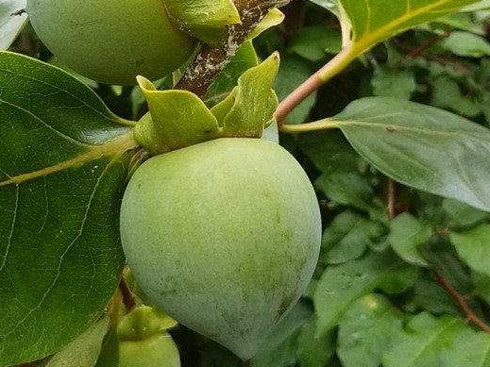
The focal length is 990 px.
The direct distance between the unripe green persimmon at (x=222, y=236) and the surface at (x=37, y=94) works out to 2.8 inches.
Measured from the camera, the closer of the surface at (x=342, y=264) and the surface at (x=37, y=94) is the surface at (x=37, y=94).
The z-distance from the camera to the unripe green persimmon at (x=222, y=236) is 10.2 inches.
